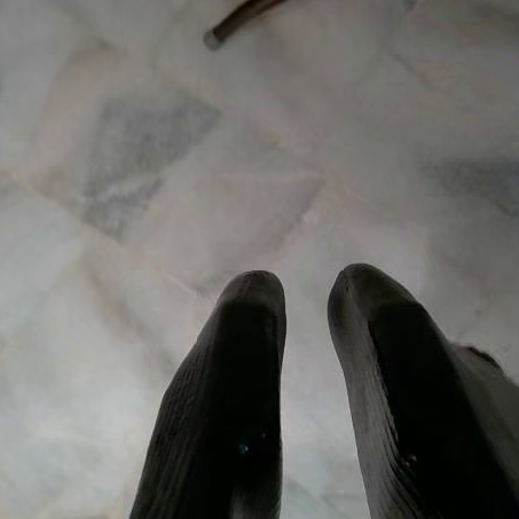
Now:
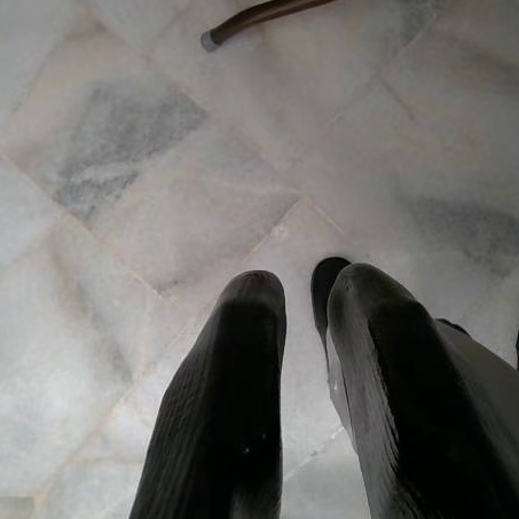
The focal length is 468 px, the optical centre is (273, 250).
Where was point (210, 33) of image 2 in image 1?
[212, 32]
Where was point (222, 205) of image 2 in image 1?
[249, 200]
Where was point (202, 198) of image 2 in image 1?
[228, 196]
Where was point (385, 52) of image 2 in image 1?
[388, 22]
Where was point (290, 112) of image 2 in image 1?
[302, 97]
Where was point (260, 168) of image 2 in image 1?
[281, 158]
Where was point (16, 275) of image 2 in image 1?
[58, 299]
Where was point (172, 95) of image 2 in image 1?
[183, 99]
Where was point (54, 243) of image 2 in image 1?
[89, 263]
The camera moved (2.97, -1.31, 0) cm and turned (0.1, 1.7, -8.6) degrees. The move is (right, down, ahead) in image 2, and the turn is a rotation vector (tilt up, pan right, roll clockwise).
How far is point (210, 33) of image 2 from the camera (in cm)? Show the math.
Same point in image 1: (212, 32)
Lens distortion: small
With the camera's turn undone = (212, 32) rotated by (-0.1, -1.7, 8.6) degrees = (231, 25)
Parallax in x = 231 - 210 = 21 px
Pixels from centre = 231 - 273 = -42 px
Depth = (focal length * move right - pixels from centre * move ahead) / parallax = (468 * 2.97 - (-42) * 0) / 21 = (1389.96 - 0) / 21 = 1389.96 / 21 = 66.2 cm
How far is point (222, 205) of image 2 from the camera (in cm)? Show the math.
Same point in image 1: (249, 200)
Lens distortion: small
With the camera's turn undone = (249, 200) rotated by (-0.1, -1.7, 8.6) degrees = (243, 197)
Parallax in x = 243 - 222 = 21 px
Pixels from centre = 243 - 273 = -30 px
Depth = (focal length * move right - pixels from centre * move ahead) / parallax = (468 * 2.97 - (-30) * 0) / 21 = (1389.96 - 0) / 21 = 1389.96 / 21 = 66.2 cm
